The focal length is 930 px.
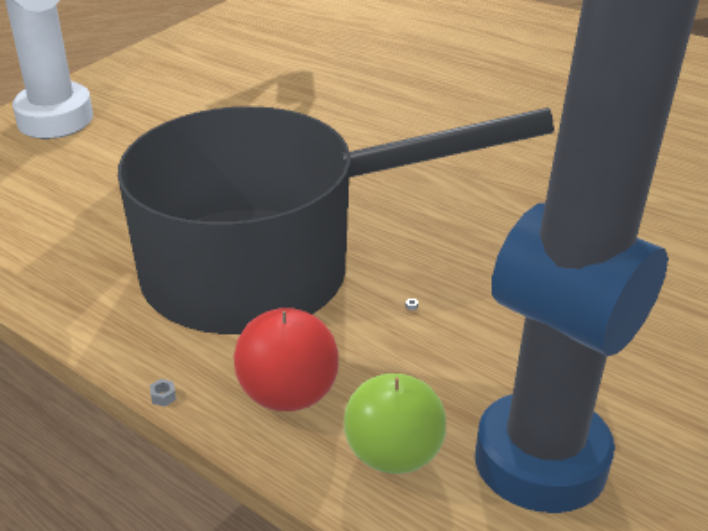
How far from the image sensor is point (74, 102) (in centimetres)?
107.0

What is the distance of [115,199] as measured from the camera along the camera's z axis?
96.5 cm

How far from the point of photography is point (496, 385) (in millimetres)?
745

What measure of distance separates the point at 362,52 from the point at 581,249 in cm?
77.4

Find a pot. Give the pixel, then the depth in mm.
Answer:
(252,185), 925 mm

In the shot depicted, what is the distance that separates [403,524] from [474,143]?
330 mm

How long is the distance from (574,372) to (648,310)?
5.6 cm

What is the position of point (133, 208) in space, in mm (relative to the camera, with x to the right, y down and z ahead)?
(-182, -47, 754)

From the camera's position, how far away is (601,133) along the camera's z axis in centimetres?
50.0

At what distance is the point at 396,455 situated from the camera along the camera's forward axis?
0.63 metres

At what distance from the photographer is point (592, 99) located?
49.3 centimetres

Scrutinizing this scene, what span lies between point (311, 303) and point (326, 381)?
128 mm

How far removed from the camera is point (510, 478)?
0.63m

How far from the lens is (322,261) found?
0.79 m

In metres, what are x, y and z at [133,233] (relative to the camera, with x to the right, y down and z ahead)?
(-0.188, -0.028, 0.781)
